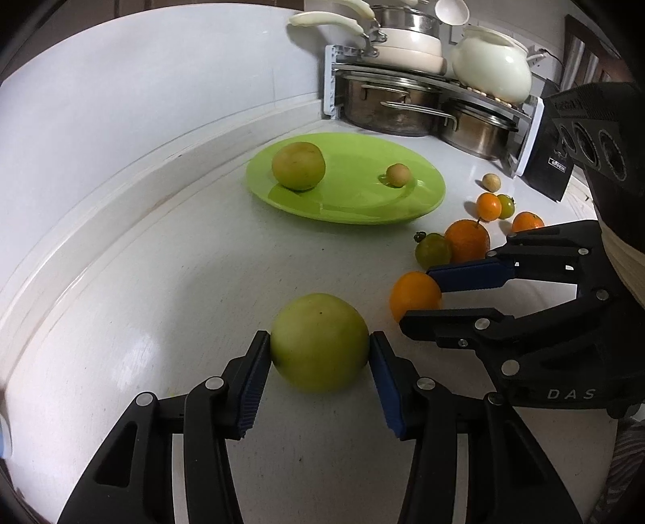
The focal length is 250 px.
The spot at pixel (x=186, y=153) — depth, in cm? Approximately 24.7 cm.
Need depth of the spot at pixel (x=392, y=381) from the camera. (in cm) About 7.9 cm from the camera.
Work out how far the spot at pixel (x=409, y=158) is from the camera's viewpoint. (in cm) Looks like 28.6 cm.
What's the distance to the spot at pixel (x=311, y=464) from the camera position, in cm? The camera is 9.7 cm from the spot at pixel (x=311, y=464).
Which of these two is further from the camera: the spot at pixel (x=168, y=124), the spot at pixel (x=465, y=283)? Farther: the spot at pixel (x=168, y=124)
